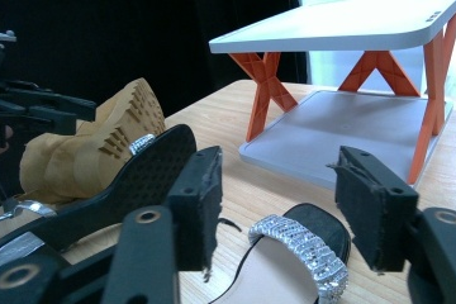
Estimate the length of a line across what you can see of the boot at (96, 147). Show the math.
Physical span ~ 24.7 cm
Opposite edges: (25, 189), (161, 110)
Span in the image = sqrt((161 - 25)**2 + (189 - 110)**2) = 157 px
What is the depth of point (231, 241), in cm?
28.9
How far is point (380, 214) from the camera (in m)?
0.07
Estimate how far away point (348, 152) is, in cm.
10.1
